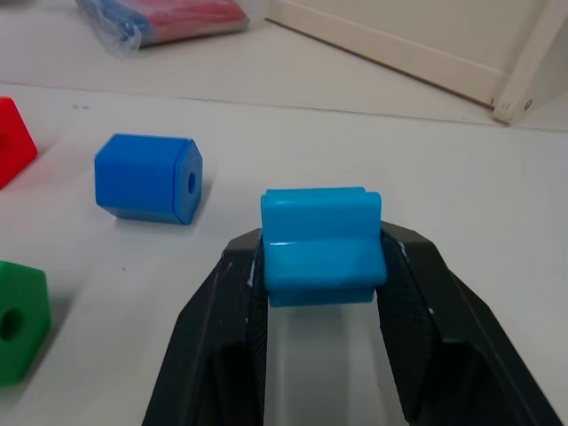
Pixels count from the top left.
Does the cyan block measure wider than 0.49 inches across? Write 1 for yes and 0 for no.
1
